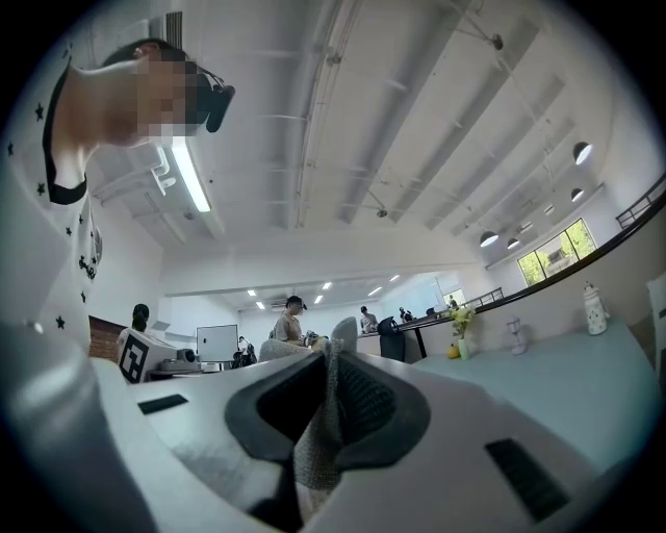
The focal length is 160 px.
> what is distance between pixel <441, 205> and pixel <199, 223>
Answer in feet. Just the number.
19.5
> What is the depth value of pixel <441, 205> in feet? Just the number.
12.6
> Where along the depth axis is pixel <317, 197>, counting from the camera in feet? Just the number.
9.4
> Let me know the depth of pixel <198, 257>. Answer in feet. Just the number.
8.1
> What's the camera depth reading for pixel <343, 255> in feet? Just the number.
10.8
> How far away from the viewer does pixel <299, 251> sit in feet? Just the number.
10.1
